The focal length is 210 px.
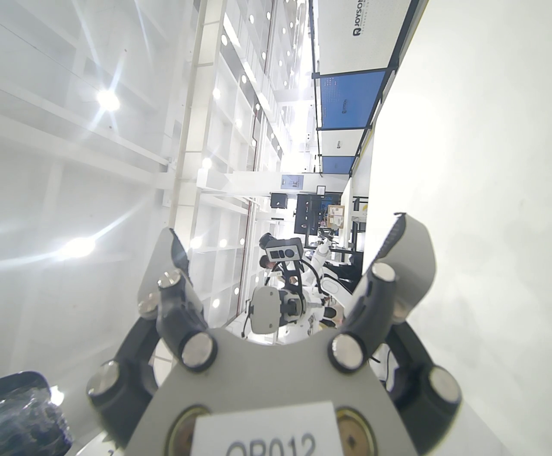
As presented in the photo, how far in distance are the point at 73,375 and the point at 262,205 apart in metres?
7.247

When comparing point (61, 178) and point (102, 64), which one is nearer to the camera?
point (61, 178)

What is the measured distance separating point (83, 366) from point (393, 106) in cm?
696.8

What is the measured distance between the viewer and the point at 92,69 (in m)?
4.414

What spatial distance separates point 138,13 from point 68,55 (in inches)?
95.43

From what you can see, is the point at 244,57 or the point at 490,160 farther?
the point at 244,57

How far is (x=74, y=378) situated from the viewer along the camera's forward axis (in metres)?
4.085

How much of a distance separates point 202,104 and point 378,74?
5.683 metres

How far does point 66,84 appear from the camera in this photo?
13.244 feet

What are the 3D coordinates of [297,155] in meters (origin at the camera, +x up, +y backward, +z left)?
(2.648, -8.231, -0.828)

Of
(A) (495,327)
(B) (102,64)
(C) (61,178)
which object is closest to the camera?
(A) (495,327)

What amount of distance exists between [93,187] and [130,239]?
159.0cm

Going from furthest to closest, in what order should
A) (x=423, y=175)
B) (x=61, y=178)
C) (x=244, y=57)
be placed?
(x=244, y=57) > (x=61, y=178) > (x=423, y=175)

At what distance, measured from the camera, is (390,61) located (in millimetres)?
2345

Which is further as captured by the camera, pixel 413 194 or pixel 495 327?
pixel 413 194

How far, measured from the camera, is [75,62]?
162.84 inches

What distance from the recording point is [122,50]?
4912 millimetres

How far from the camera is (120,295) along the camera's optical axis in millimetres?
4989

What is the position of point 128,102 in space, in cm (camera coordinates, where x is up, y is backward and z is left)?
(308.6, -514.3, 403.4)

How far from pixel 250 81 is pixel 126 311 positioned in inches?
364.08

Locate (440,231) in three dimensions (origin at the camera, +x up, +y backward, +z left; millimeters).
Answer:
(-18, -246, -206)

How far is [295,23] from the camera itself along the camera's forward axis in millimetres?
8041

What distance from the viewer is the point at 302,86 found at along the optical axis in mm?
8058
